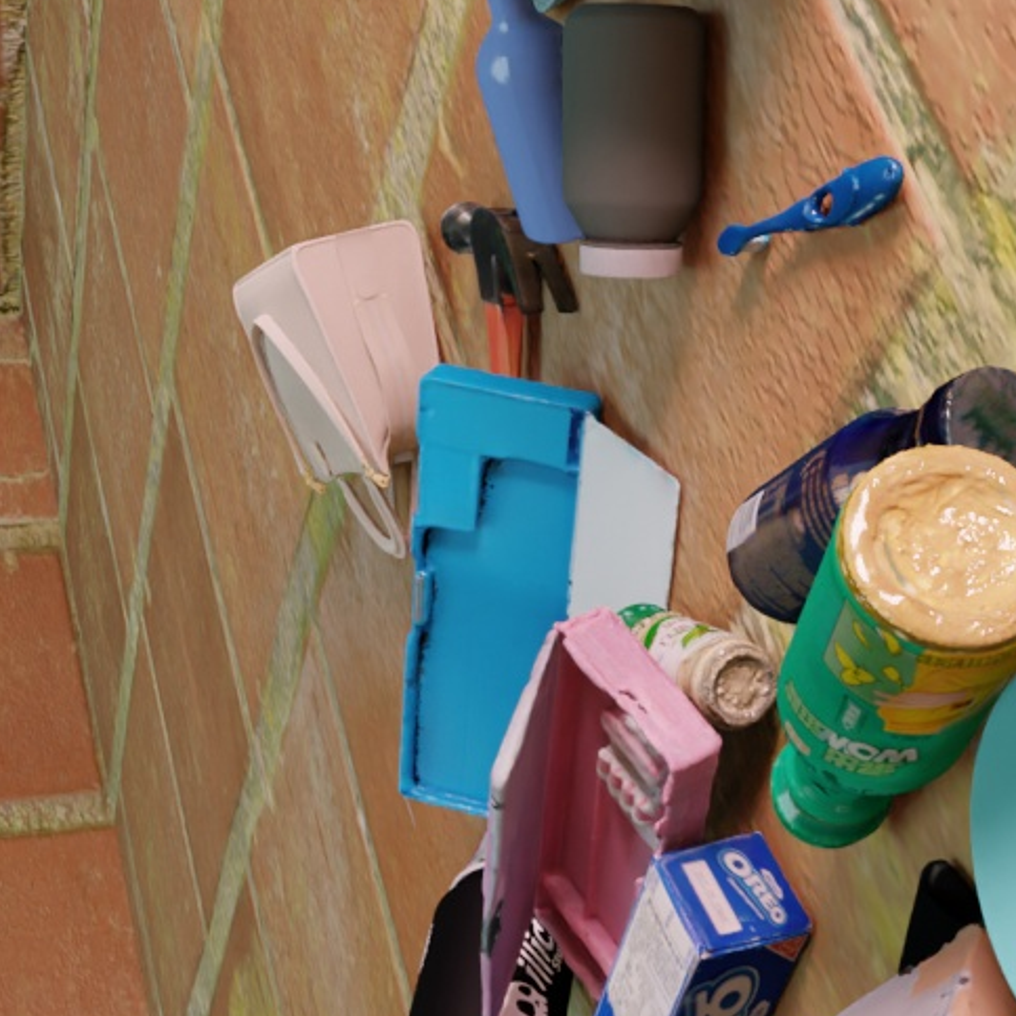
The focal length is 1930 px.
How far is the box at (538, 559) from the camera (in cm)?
97.7
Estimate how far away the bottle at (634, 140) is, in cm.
80.6
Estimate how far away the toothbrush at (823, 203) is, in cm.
72.1
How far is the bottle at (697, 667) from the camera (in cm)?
83.3
